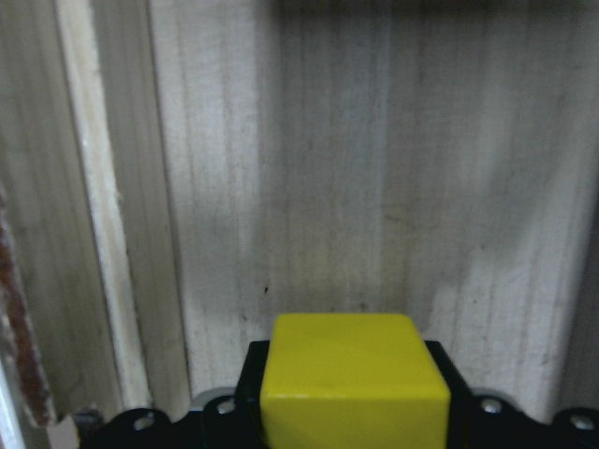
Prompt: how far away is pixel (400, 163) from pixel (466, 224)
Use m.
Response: 0.034m

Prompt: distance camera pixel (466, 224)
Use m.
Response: 0.157m

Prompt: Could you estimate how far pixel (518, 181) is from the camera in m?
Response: 0.152m

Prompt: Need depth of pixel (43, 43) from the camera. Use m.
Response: 0.095m

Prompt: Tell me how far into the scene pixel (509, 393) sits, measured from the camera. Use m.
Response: 0.182m

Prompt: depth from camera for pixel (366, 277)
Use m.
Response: 0.163m

